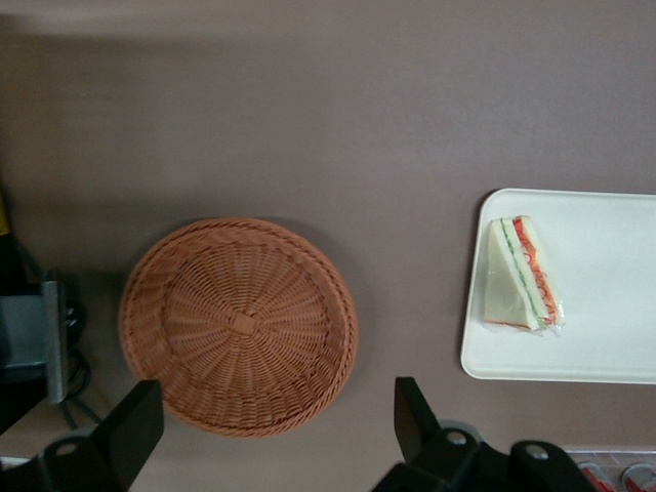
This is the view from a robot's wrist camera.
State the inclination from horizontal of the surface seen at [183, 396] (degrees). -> 58 deg.
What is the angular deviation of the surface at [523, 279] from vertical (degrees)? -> 40 deg.
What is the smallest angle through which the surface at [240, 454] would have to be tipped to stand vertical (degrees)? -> 90 deg.
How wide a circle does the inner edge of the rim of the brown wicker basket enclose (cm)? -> 27 cm.
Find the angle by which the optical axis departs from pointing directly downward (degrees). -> 13 deg.
